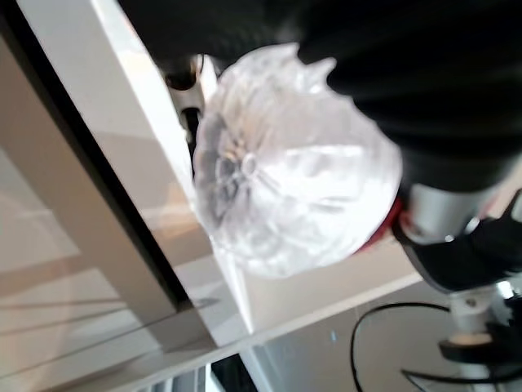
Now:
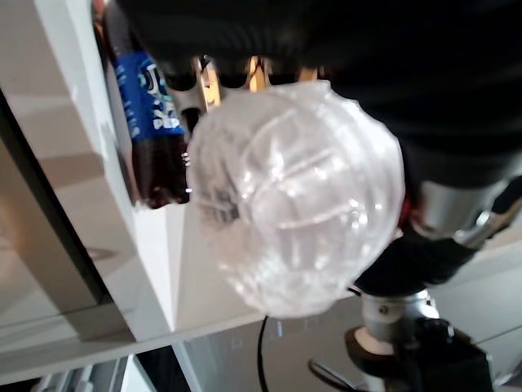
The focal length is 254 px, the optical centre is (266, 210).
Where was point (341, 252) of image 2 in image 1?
moved
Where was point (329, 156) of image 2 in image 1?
moved
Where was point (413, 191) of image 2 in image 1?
on the gripper
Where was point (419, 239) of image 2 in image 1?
on the gripper
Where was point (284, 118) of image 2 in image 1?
moved
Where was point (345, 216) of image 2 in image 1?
moved
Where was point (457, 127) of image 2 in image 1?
on the gripper
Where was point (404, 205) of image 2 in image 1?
on the gripper
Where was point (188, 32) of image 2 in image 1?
on the gripper
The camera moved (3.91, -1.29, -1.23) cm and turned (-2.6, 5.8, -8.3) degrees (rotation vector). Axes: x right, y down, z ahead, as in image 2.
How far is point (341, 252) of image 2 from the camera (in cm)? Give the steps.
In image 1: it moved, so can't triangulate
Estimated depth ≈ 9.2 cm
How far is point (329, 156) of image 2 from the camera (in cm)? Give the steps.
In image 1: it moved, so can't triangulate
Estimated depth ≈ 8.5 cm
